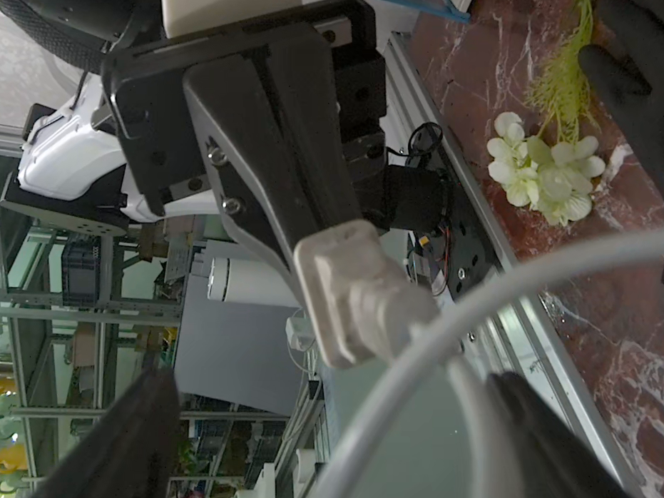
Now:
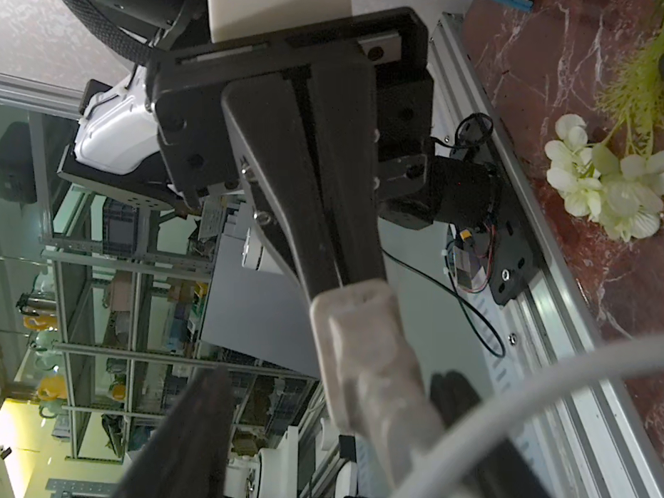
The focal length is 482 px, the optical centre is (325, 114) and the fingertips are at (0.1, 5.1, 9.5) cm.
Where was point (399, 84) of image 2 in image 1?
[354, 64]
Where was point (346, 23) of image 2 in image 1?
[298, 11]
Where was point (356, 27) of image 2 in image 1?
[307, 14]
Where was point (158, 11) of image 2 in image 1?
[105, 23]
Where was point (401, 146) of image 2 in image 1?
[359, 128]
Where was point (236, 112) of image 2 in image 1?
[199, 91]
